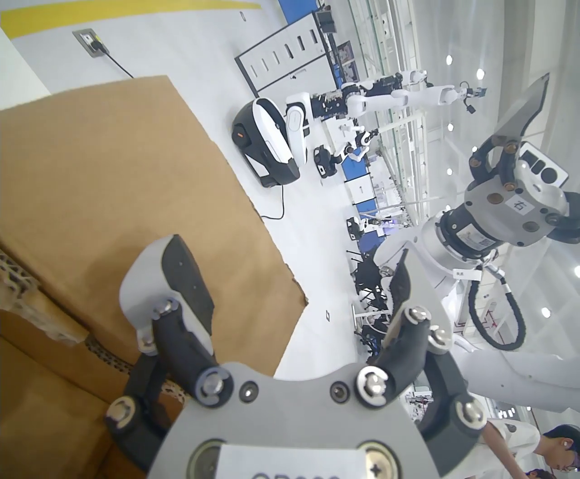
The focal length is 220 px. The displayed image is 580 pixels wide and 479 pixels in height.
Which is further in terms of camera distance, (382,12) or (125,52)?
(382,12)

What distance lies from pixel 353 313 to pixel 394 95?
12.216 ft

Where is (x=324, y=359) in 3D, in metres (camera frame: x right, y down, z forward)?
(0.327, 1.353, 2.412)

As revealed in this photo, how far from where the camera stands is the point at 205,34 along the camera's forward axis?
172.7 centimetres

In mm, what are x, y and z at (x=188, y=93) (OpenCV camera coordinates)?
(-703, -956, 1369)

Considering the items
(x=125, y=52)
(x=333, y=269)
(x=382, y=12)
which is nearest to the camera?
(x=125, y=52)

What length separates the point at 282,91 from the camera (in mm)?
2247

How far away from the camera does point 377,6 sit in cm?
557.8

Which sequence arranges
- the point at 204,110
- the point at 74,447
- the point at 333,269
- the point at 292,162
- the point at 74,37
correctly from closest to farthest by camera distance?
the point at 74,447, the point at 74,37, the point at 204,110, the point at 292,162, the point at 333,269

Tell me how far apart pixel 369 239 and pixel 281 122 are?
17.379ft

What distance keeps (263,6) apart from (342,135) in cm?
299.1

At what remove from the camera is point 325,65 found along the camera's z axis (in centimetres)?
206.4

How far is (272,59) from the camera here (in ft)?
6.792

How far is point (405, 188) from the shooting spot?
7.757 meters

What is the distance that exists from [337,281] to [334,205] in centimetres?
205.4

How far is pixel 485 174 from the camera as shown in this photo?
17.9 centimetres

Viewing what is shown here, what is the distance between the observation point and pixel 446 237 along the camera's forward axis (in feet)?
0.749

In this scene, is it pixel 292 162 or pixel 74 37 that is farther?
pixel 292 162

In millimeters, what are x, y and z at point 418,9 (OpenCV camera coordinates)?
(3152, -5928, 4997)

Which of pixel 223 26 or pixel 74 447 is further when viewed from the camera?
pixel 223 26

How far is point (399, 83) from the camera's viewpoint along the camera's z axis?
1462 mm

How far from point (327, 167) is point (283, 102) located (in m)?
2.292

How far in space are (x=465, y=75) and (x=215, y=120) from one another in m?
7.542
